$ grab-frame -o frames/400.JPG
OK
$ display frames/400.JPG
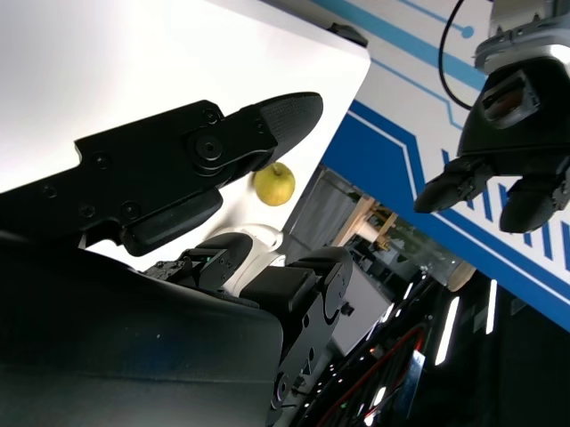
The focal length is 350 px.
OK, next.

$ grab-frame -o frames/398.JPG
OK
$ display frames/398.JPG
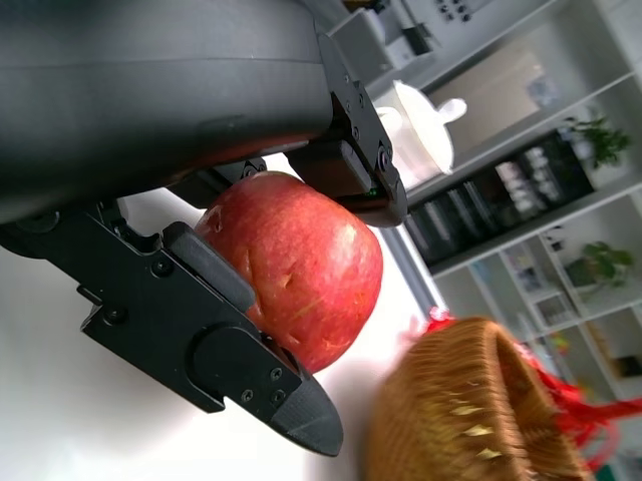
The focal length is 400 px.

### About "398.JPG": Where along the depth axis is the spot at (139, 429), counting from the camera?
0.4 feet

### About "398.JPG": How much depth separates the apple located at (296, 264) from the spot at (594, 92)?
8.6 feet

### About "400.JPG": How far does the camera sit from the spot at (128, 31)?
0.7 feet

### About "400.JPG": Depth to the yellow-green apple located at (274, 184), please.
1.6 feet

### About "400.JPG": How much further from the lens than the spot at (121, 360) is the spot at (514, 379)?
9.2 feet

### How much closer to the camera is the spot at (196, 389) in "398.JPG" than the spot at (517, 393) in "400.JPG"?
8.8 feet

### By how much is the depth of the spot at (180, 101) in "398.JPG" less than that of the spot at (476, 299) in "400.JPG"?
12.9 feet

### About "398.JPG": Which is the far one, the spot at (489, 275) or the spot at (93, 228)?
the spot at (489, 275)

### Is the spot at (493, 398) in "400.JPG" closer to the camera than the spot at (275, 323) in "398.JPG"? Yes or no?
no

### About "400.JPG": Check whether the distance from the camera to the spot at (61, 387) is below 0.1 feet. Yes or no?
no

